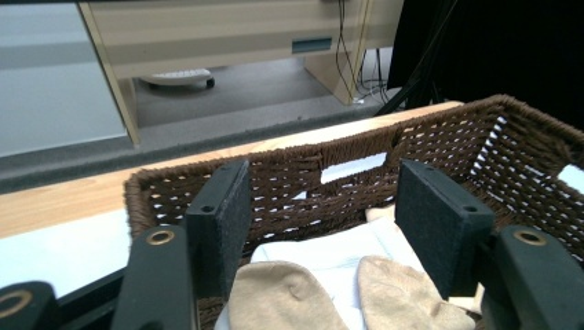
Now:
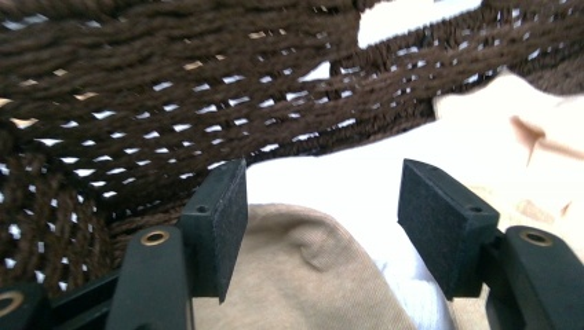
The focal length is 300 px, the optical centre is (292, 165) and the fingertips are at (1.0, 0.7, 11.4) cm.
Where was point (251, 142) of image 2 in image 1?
[260, 231]
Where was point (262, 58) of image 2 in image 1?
[274, 189]
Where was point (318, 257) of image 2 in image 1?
[299, 292]
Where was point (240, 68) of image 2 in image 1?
[263, 193]
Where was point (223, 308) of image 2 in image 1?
[247, 322]
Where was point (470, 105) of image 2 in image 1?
[387, 213]
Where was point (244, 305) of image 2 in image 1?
[258, 320]
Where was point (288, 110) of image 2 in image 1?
[284, 214]
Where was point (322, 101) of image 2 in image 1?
[302, 210]
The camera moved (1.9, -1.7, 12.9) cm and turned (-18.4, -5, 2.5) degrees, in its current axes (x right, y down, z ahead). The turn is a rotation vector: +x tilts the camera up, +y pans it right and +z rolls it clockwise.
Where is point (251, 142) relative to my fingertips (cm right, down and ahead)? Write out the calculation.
Same point in image 1: (260, 231)
Lens distortion: small
With the camera's turn undone = (260, 231) rotated by (18.4, 5, -2.5) degrees = (288, 134)
Shift in x = 288 - 251 = 37 px
Pixels from centre = 288 - 292 = -4 px
Depth = (focal length × move right - pixels from centre × move ahead) / shift = (300 × 1.9 - (-4) × 12.9) / 37 = (570 - (-51.6)) / 37 = 621.6 / 37 = 16.8 cm
Right of the camera = (x - centre x) × depth / focal length = (251 - 292) × 16.8 / 300 = -2.3 cm
Down from the camera = (y - centre y) × depth / focal length = (142 - 165) × 16.8 / 300 = -1.3 cm
From the fingertips = (right, down, depth) - fingertips = (-2.3, -1.3, 16.8) - (1.0, 0.7, 11.4) = (-3.3, -2.0, 5.4) cm
Between the fingers? no
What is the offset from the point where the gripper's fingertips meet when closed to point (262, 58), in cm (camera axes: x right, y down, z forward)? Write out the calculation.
Same point in image 1: (274, 189)
Lens distortion: small
With the camera's turn undone = (274, 189) rotated by (18.4, 5, -2.5) degrees = (299, 91)
Shift in x = 299 - 262 = 37 px
Pixels from centre = 299 - 292 = 7 px
Depth = (focal length × move right - pixels from centre × move ahead) / shift = (300 × 1.9 - 7 × 12.9) / 37 = (570 - 90.3) / 37 = 479.7 / 37 = 13.0 cm
Right of the camera = (x - centre x) × depth / focal length = (262 - 292) × 13.0 / 300 = -1.3 cm
Down from the camera = (y - centre y) × depth / focal length = (58 - 165) × 13.0 / 300 = -4.6 cm
From the fingertips = (right, down, depth) - fingertips = (-1.3, -4.6, 13.0) - (1.0, 0.7, 11.4) = (-2.3, -5.3, 1.6) cm
Between the fingers? no
